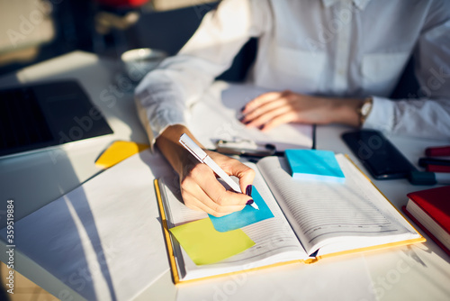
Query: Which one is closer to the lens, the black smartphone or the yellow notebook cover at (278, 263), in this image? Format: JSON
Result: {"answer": "yellow notebook cover"}
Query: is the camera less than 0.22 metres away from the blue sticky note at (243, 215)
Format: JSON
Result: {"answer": false}
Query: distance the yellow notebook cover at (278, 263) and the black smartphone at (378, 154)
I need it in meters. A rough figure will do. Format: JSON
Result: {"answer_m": 0.30}
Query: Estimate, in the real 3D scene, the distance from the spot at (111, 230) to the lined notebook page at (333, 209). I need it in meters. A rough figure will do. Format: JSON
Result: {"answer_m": 0.28}
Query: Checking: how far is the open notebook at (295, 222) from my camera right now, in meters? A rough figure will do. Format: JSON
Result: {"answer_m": 0.48}
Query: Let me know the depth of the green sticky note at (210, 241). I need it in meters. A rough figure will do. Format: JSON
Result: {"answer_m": 0.44}
